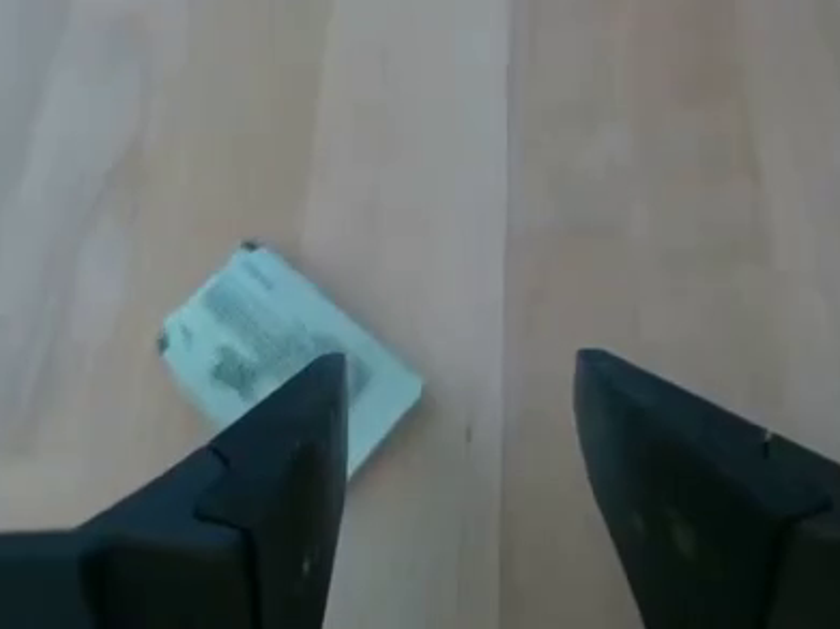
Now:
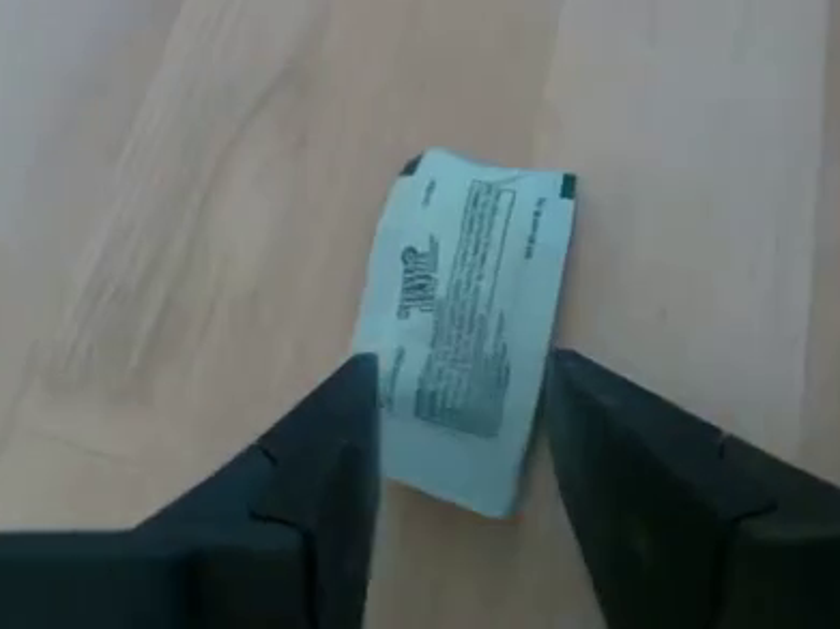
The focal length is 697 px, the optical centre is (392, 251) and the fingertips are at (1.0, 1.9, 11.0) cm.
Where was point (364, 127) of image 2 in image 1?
[181, 207]
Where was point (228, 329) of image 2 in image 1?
[93, 378]
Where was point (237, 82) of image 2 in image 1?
[80, 183]
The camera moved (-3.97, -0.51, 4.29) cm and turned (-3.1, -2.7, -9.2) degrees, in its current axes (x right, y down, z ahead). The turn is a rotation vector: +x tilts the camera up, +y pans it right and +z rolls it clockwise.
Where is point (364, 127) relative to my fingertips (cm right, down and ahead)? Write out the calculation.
Match in image 1: (181, 207)
Lens distortion: small
With the camera's turn undone = (181, 207) rotated by (3.1, 2.7, 9.2) degrees = (228, 140)
Disparity in x = 228 - 364 = -136 px
Pixels from centre = 228 - 392 = -164 px
Depth = (focal length * move right - pixels from centre * move ahead) / disparity = (697 * (-3.97) - (-164) * 4.29) / (-136) = (-2767.09 - (-703.56)) / (-136) = -2063.53 / (-136) = 15.2 cm
Right of the camera = (x - centre x) * depth / focal length = (364 - 392) * 15.2 / 697 = -0.6 cm
Down from the camera = (y - centre y) * depth / focal length = (127 - 251) * 15.2 / 697 = -2.7 cm
Offset = (right, down, depth) - fingertips = (-0.6, -2.7, 15.2) - (1.0, 1.9, 11.0) = (-1.6, -4.6, 4.2) cm
Would closing now pinch that exact spot? no
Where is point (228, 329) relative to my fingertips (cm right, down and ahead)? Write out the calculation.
Match in image 1: (93, 378)
Lens distortion: small
With the camera's turn undone = (93, 378) rotated by (3.1, 2.7, 9.2) degrees = (120, 292)
Disparity in x = 120 - 228 = -108 px
Pixels from centre = 120 - 392 = -272 px
Depth = (focal length * move right - pixels from centre * move ahead) / disparity = (697 * (-3.97) - (-272) * 4.29) / (-108) = (-2767.09 - (-1166.88)) / (-108) = -1600.21 / (-108) = 14.8 cm
Right of the camera = (x - centre x) * depth / focal length = (228 - 392) * 14.8 / 697 = -3.5 cm
Down from the camera = (y - centre y) * depth / focal length = (329 - 251) * 14.8 / 697 = 1.7 cm
Offset = (right, down, depth) - fingertips = (-3.5, 1.7, 14.8) - (1.0, 1.9, 11.0) = (-4.5, -0.2, 3.8) cm
Would closing now pinch that exact spot? no
